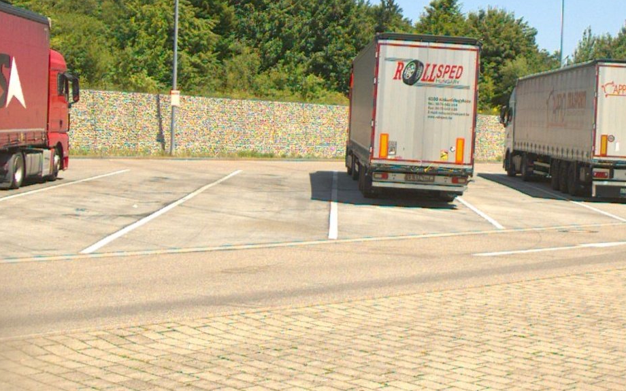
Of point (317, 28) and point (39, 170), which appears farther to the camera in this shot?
point (317, 28)

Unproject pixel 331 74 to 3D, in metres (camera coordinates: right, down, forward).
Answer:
(0.98, -6.24, 59.14)

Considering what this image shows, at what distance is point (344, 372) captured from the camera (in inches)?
275

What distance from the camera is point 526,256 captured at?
15935mm

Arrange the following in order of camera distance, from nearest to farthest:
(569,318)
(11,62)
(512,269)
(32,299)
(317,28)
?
(569,318) < (32,299) < (512,269) < (11,62) < (317,28)

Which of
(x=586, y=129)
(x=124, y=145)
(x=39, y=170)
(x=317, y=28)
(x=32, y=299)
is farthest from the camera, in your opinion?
(x=317, y=28)

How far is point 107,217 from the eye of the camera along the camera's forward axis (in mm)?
20923

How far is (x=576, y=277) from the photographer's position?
39.1 ft

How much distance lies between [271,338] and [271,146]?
44894mm

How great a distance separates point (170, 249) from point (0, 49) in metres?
9.78

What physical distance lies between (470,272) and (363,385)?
7.09m

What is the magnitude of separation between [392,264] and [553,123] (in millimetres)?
24062

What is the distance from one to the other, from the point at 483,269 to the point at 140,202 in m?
11.9

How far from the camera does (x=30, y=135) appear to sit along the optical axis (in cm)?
2691

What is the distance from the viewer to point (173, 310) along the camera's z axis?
32.9ft

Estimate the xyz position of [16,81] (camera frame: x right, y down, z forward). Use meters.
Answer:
(-6.82, -2.51, 25.53)

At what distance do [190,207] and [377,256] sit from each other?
895 centimetres

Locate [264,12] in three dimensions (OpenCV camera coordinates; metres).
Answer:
(-2.56, -9.19, 57.71)

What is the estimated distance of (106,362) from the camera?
23.3ft

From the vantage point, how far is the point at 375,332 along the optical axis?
8.37 metres

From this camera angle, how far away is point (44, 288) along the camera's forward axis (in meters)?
11.7

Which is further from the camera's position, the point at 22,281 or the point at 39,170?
the point at 39,170

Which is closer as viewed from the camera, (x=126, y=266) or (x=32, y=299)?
(x=32, y=299)
